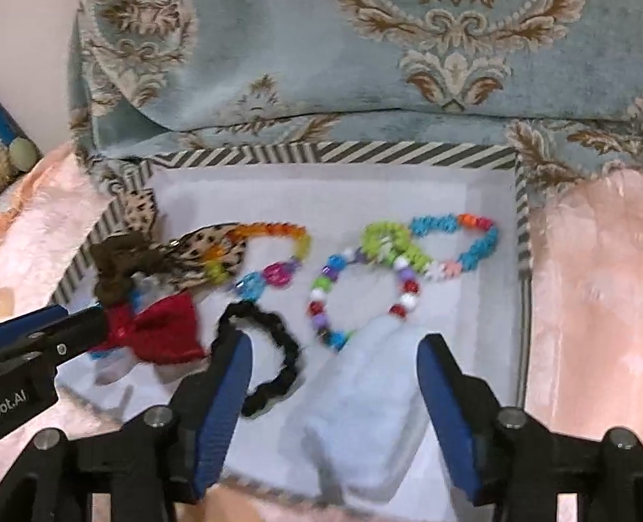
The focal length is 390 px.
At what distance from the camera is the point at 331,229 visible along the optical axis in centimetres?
27.2

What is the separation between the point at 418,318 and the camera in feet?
0.711

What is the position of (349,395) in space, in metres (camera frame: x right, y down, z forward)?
(0.012, 0.060, 0.168)

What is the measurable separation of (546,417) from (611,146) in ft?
0.618

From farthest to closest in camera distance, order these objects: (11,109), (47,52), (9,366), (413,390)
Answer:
(11,109), (47,52), (413,390), (9,366)

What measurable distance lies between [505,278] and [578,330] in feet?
0.176

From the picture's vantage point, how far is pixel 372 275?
24.3cm

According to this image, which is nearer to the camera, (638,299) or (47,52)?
(638,299)

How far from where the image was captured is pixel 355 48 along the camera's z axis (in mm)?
273

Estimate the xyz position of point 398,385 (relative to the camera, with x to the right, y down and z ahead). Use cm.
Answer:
(3.3, 5.4, 16.1)

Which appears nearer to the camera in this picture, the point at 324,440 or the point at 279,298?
the point at 324,440

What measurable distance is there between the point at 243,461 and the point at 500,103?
0.962ft

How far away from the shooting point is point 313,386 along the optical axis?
209 mm

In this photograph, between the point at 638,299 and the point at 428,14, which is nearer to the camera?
the point at 638,299

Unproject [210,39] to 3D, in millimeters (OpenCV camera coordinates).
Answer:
(-105, -203, 311)

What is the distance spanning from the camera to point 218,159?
32.7 centimetres

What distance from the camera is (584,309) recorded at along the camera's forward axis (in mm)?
188

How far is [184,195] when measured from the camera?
0.340 metres

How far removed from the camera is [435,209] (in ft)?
0.844

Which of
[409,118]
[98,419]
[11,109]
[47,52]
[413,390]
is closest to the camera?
[413,390]

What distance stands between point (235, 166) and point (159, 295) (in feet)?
0.418

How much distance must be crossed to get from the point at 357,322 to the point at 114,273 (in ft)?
0.602

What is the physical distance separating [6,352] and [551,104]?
351 mm
